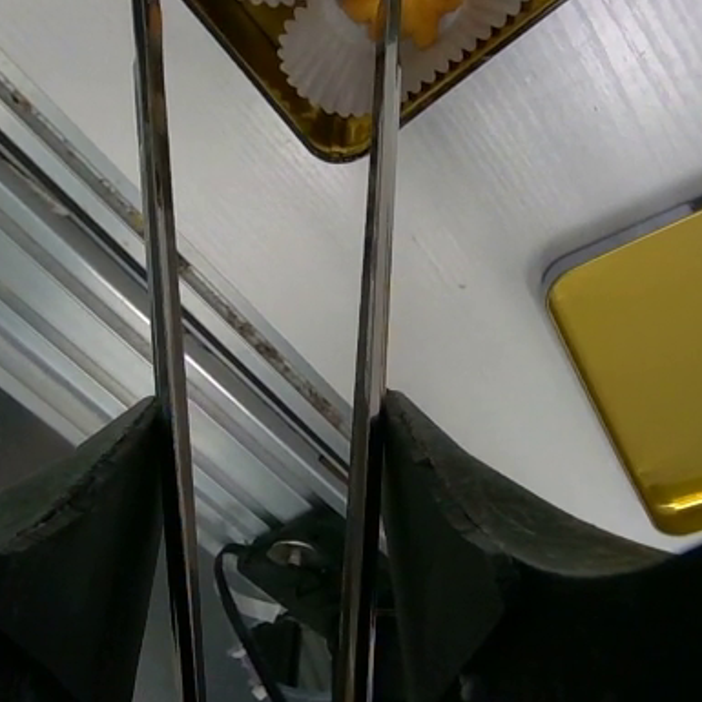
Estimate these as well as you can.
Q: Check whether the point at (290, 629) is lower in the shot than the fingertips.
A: Yes.
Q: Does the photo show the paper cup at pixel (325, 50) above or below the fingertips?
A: Above.
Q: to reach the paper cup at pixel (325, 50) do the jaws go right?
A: Yes.
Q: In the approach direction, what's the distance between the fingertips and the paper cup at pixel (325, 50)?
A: 13.3 cm.
